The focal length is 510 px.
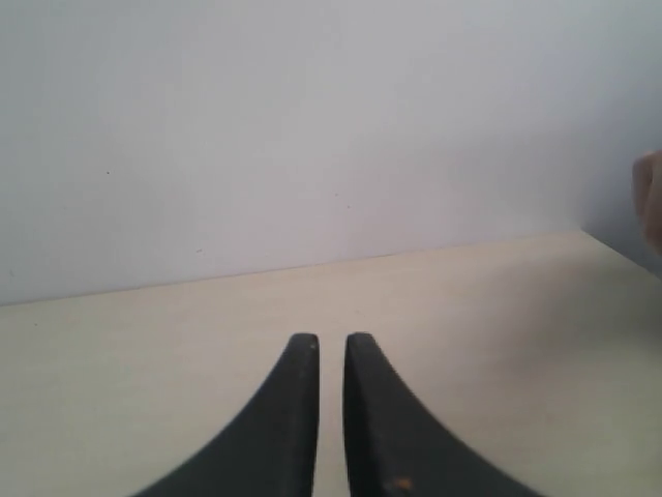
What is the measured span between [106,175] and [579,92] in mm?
625

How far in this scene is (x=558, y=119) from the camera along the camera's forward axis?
686 millimetres

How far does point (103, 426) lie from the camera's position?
45.0cm

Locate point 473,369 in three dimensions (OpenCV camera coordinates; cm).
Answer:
(13.3, 13.0, 47.4)

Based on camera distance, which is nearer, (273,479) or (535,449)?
(273,479)

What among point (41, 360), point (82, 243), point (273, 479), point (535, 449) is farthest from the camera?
point (82, 243)

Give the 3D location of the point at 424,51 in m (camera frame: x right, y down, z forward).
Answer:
(0.118, -0.220, 0.635)

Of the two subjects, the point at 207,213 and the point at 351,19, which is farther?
the point at 207,213

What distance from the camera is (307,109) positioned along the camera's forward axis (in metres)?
0.650

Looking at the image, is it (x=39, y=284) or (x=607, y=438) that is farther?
(x=39, y=284)

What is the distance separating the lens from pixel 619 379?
444 millimetres

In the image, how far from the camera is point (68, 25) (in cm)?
58.9

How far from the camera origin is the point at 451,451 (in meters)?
0.072

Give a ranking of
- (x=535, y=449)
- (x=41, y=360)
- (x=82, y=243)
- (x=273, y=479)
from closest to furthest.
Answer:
(x=273, y=479) < (x=535, y=449) < (x=41, y=360) < (x=82, y=243)

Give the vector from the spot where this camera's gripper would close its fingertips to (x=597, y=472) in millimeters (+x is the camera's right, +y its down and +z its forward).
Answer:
(187, 138, 237)

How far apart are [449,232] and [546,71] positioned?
244mm

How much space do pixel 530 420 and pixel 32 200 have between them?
62.8 centimetres

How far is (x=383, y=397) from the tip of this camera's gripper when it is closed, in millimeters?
35

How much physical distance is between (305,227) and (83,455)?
38.5 centimetres

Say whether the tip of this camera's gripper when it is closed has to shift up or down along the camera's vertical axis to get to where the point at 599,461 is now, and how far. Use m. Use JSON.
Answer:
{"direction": "down", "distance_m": 0.134}

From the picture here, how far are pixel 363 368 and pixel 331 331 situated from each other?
0.464 m

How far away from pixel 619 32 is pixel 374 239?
0.407 metres

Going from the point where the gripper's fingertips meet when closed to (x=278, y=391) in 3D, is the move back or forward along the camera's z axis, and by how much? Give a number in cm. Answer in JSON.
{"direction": "back", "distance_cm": 3.2}

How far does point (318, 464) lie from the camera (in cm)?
38.6

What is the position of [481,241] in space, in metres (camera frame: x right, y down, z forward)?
(0.222, 0.019, 0.745)

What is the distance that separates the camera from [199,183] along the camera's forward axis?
2.214 ft

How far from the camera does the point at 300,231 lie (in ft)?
2.342
